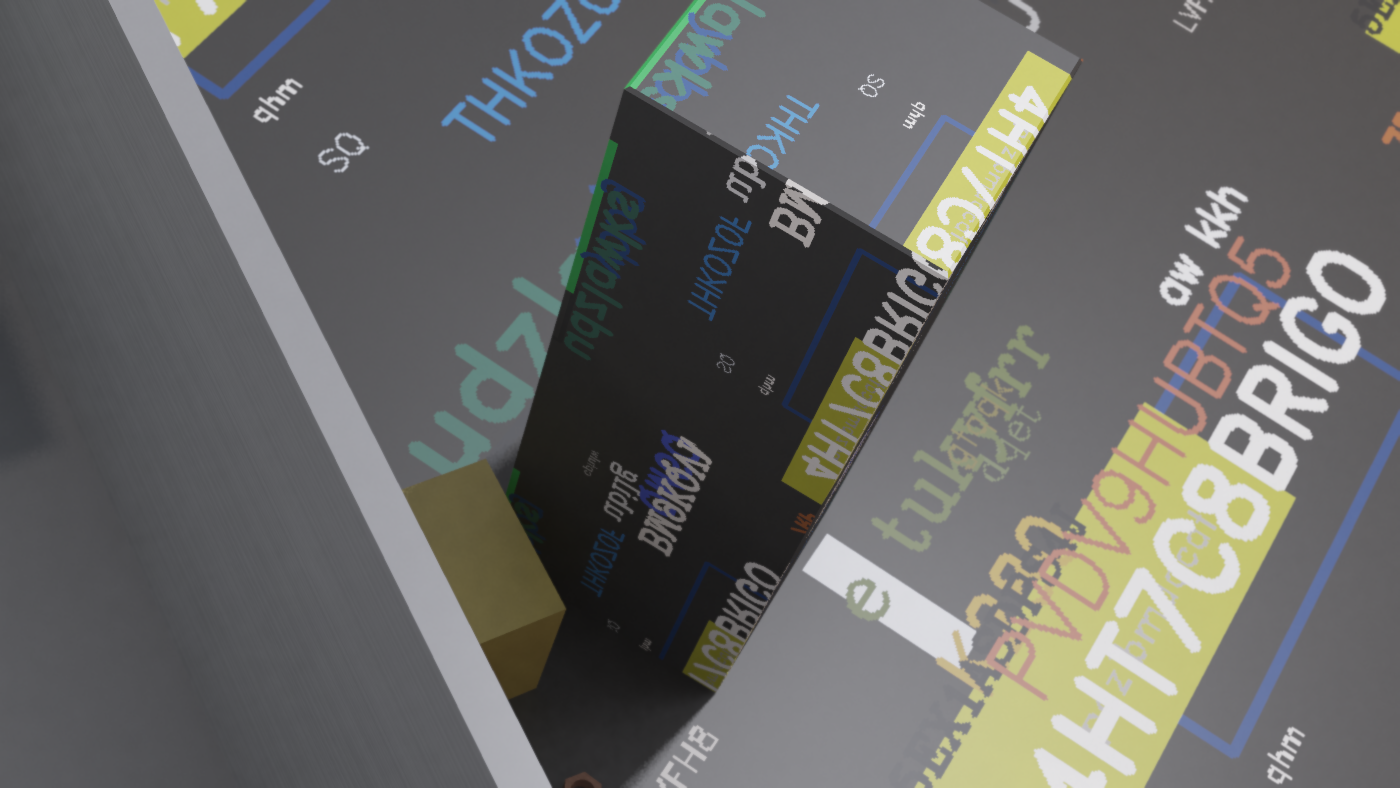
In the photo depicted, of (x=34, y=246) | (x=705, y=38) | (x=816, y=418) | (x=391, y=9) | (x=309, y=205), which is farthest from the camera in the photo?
(x=391, y=9)

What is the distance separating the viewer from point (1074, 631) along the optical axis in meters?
0.632

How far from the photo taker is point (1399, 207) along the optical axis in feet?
2.441

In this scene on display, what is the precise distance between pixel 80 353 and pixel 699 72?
8.00 inches

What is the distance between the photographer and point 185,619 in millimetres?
540

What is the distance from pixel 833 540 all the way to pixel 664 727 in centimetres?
7.9

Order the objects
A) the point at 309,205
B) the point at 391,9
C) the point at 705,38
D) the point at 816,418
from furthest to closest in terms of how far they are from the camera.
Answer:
the point at 391,9
the point at 309,205
the point at 816,418
the point at 705,38

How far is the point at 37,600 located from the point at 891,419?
0.825 feet

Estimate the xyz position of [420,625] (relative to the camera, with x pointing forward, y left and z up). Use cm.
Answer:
(35.0, 4.5, -3.7)

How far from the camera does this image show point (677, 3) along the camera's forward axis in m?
0.721

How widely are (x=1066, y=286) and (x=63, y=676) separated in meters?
0.331

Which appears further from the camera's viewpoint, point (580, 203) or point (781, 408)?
point (580, 203)

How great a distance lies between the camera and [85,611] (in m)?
0.568

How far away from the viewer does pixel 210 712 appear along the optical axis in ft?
1.811

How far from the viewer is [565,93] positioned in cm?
69.2

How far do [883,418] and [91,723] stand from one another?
0.246 m

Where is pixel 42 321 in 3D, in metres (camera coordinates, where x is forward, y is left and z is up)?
(0.588, 0.178, 0.020)

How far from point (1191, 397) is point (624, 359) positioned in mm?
253

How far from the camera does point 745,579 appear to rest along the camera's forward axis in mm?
544

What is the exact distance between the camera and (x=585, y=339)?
19.71 inches

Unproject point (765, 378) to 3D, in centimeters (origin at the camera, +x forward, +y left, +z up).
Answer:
(47.6, -1.4, 0.3)

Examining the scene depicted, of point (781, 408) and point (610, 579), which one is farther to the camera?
point (610, 579)
